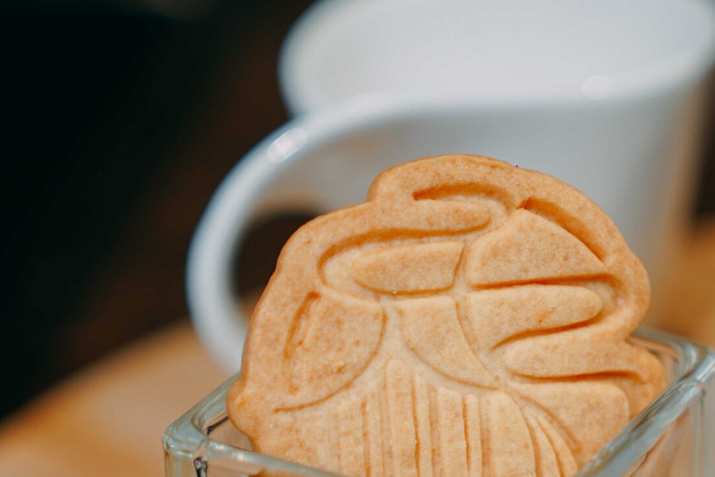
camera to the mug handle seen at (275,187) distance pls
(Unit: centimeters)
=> 36.1 cm
